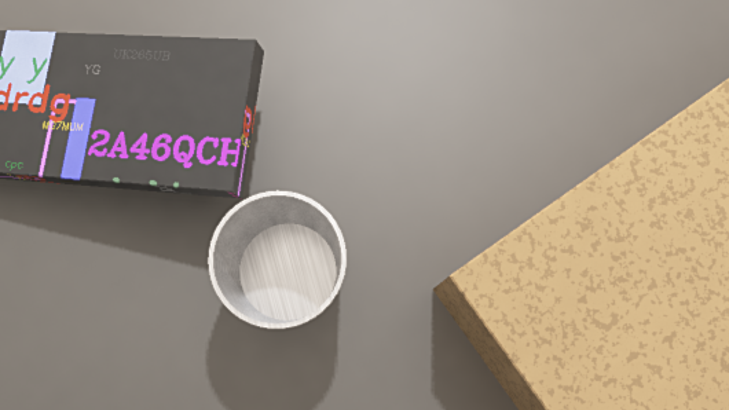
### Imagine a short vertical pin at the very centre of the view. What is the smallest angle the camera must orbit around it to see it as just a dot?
11 deg

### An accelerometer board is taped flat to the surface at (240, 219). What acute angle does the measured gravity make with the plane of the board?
3 deg

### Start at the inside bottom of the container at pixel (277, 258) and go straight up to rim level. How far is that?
0.056 m

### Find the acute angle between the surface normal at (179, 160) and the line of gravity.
10 deg

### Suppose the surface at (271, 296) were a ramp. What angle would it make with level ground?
0 deg

